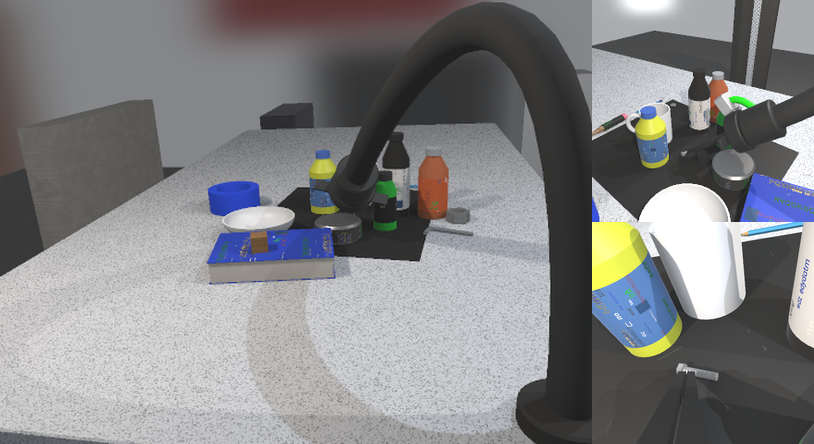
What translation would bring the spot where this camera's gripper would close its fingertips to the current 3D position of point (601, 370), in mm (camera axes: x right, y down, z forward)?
(-84, 5, 40)

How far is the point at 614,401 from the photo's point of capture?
0.141 meters

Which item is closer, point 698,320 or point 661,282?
point 661,282

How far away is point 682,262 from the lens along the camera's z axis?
0.132 m

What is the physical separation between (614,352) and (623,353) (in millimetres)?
12

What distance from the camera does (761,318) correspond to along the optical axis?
0.159 meters

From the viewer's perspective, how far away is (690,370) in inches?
5.26

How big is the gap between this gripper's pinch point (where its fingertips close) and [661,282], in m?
0.075

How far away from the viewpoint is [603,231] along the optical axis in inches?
3.88

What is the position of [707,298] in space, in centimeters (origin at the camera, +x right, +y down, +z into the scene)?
(0.4, -3.0, 15.6)

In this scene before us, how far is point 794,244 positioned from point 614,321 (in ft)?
0.739

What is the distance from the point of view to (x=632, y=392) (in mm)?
143

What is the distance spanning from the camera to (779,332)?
0.146 m

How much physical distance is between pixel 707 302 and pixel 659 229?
0.248ft

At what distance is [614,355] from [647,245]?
268 millimetres

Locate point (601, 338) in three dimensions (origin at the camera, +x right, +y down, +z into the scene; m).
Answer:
(-0.113, 0.006, 0.197)

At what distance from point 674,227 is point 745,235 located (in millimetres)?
145

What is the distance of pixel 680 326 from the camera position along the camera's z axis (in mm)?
173

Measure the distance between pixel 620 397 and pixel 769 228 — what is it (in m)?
0.282

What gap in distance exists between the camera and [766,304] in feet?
0.553

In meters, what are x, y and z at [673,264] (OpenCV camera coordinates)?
(-0.023, -0.053, 0.138)
